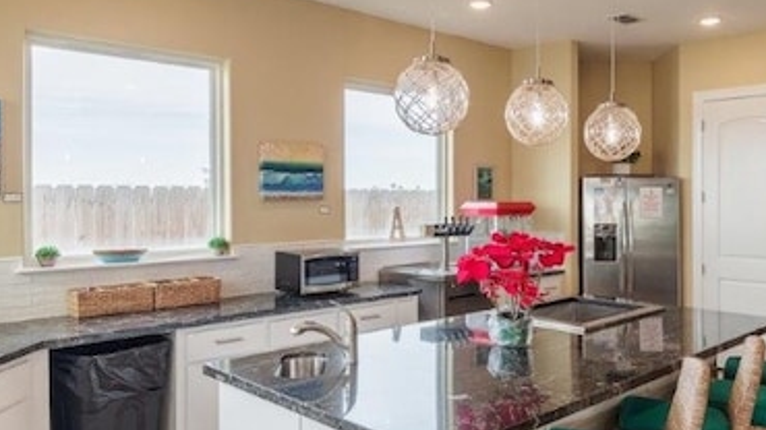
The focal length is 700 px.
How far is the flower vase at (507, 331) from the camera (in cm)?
279.1
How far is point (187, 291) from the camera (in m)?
3.910
